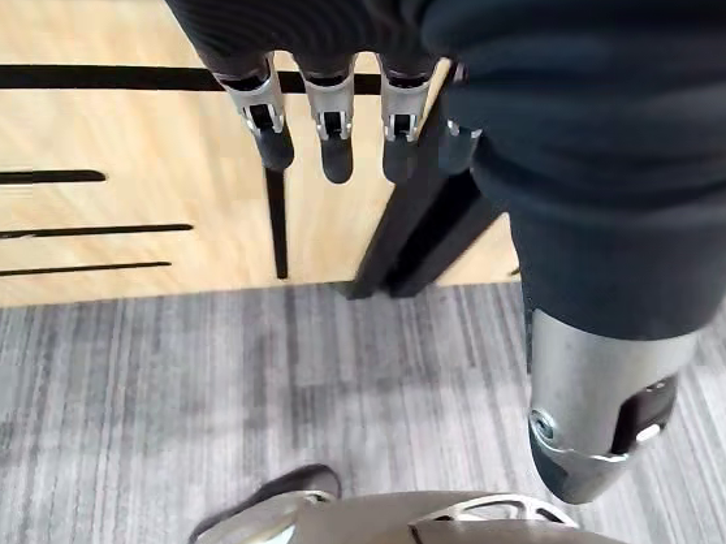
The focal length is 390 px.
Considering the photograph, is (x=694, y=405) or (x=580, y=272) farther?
(x=694, y=405)

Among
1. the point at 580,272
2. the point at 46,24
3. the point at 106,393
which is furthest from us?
the point at 106,393

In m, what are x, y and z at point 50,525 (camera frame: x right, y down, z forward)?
(-0.452, 0.366, 0.579)

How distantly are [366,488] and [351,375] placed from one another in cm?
19.1

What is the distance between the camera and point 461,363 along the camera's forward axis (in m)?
0.80

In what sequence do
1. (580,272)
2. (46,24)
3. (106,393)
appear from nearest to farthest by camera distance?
(580,272) < (46,24) < (106,393)

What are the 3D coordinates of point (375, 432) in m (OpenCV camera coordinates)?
(0.023, 0.292, 0.714)

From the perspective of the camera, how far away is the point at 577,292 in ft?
0.24

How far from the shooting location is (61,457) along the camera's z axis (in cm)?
61.4

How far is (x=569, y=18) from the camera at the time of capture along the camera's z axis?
0.144 feet

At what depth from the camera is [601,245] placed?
2.50 inches

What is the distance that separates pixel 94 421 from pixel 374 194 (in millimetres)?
575

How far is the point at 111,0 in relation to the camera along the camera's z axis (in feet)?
0.73

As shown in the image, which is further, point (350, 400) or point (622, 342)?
point (350, 400)

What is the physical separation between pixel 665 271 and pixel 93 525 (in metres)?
0.78

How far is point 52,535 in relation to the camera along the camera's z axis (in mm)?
574

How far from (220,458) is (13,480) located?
289mm

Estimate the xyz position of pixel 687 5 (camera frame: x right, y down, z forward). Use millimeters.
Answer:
(33, -27, 39)

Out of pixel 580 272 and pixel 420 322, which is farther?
pixel 420 322

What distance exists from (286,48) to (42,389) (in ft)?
2.58

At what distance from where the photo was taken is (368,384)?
2.447ft

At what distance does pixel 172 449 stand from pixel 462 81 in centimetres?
73.4

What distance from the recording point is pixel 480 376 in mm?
791
